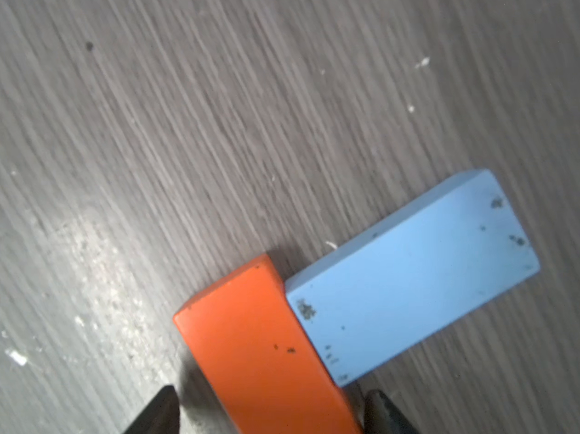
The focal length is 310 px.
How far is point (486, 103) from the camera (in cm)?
8.8
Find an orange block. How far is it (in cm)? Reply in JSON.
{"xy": [286, 405], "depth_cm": 8.4}
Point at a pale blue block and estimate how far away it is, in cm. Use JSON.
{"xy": [448, 253], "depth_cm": 7.8}
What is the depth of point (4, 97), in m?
0.095
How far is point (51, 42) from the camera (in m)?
0.093
